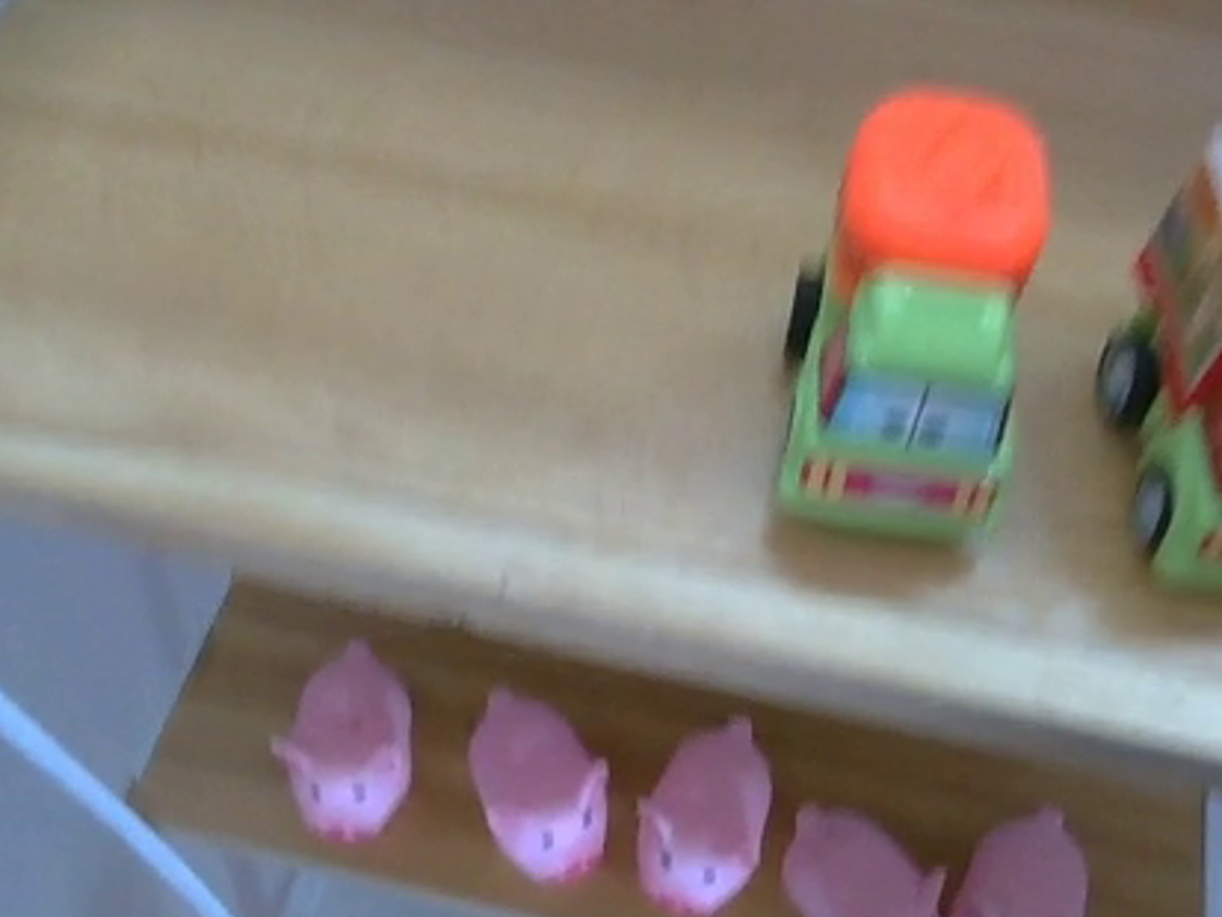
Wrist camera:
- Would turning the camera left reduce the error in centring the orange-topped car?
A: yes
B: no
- B
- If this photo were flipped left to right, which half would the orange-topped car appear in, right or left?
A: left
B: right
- A
